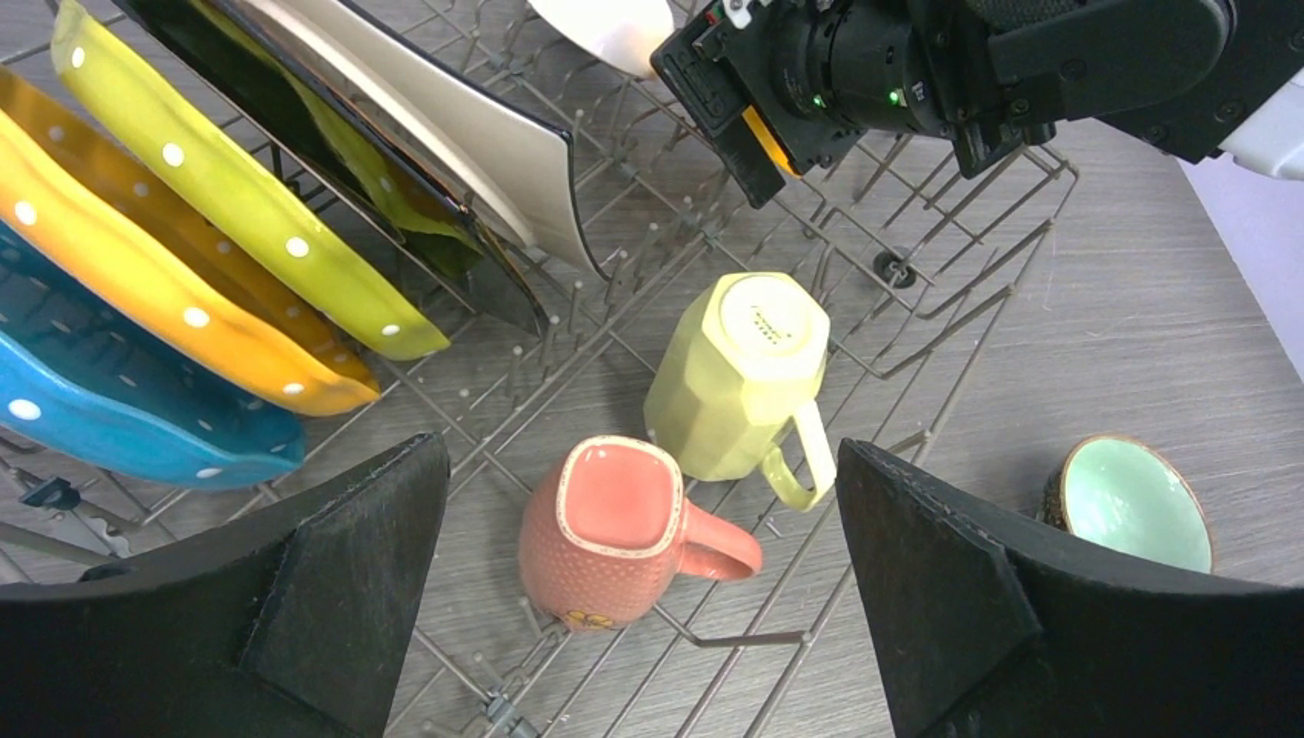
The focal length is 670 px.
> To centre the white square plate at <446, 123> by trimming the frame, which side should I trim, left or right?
right
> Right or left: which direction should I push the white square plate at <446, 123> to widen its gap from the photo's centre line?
left
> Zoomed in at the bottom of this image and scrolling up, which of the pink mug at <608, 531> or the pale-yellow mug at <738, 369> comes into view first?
the pink mug
